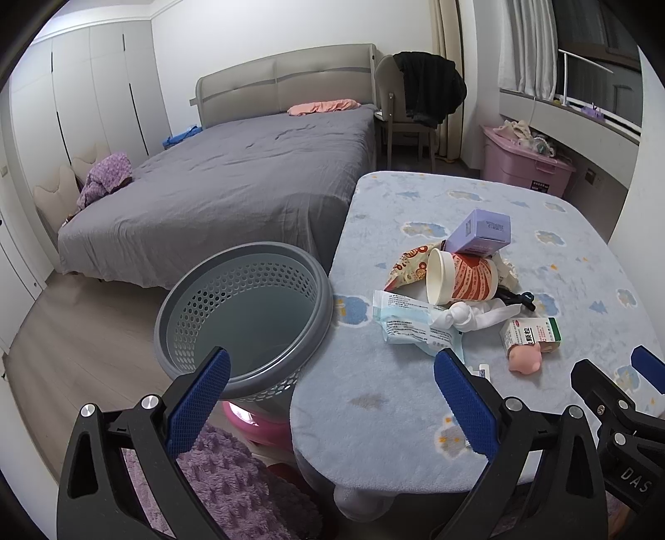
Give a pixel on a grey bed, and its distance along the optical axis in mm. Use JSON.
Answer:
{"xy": [233, 183], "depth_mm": 603}

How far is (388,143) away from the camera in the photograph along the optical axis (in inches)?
60.20

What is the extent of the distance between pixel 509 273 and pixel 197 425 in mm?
364

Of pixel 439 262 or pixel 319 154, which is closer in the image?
pixel 439 262

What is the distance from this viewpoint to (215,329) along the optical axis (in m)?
0.43

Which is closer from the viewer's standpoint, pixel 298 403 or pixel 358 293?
pixel 298 403

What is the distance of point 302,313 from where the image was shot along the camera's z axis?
46.5cm

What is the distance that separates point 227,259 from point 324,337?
234 millimetres

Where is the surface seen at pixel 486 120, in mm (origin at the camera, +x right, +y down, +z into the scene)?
(1106, -1141, 1339)

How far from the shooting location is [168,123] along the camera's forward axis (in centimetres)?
223.3

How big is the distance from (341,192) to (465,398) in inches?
20.64

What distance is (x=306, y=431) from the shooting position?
0.21 metres

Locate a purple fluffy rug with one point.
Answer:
[233, 486]

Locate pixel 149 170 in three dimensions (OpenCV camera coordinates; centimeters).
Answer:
(-110.3, -64.6, 113.4)

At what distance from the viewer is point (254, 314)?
483mm

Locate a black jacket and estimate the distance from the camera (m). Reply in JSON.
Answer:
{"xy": [420, 100], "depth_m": 1.100}

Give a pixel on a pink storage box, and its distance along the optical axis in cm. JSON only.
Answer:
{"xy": [524, 162], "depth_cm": 92.0}

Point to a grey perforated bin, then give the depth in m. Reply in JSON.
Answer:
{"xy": [245, 312], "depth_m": 0.473}

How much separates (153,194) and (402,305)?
35.54 inches

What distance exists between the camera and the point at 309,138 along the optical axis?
36.30 inches

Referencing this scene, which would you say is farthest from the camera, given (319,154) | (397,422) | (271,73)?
(271,73)

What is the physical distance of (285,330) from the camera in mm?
516
